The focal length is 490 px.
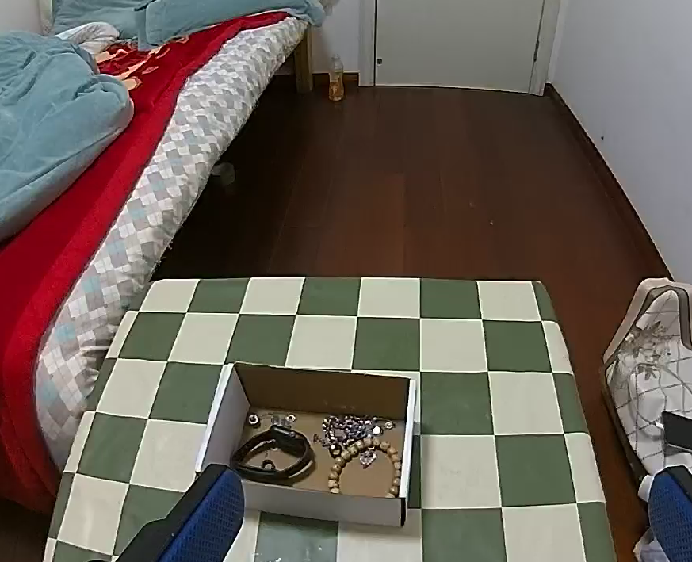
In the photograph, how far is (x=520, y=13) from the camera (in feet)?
6.543

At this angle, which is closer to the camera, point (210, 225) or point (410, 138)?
point (210, 225)

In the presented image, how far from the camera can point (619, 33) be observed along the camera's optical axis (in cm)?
138.7

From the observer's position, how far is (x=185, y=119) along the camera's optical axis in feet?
3.432

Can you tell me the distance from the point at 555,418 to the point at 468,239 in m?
0.994

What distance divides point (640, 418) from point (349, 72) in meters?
2.130

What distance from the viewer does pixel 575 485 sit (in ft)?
1.343

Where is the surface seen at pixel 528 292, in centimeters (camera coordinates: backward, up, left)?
(-61.2, -1.3, -23.8)

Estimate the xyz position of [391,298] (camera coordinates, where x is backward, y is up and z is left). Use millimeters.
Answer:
(-619, -22, -58)

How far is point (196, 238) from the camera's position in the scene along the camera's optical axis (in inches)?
58.99

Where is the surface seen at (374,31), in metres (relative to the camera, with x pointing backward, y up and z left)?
(-2.163, 1.215, -0.086)

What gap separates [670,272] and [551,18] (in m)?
1.520

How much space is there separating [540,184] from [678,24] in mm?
778

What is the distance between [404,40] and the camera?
2180 millimetres

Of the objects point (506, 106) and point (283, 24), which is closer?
point (283, 24)

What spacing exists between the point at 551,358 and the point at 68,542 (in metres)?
0.582

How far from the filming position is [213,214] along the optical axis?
5.202ft

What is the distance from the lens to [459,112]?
210.3 centimetres

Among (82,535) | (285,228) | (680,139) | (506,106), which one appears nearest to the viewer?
(82,535)

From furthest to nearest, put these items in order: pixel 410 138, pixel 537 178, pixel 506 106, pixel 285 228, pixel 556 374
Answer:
pixel 506 106, pixel 410 138, pixel 537 178, pixel 285 228, pixel 556 374

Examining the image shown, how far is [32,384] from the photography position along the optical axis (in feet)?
1.736

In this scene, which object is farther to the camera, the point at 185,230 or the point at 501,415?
the point at 185,230

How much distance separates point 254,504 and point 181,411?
15.5cm
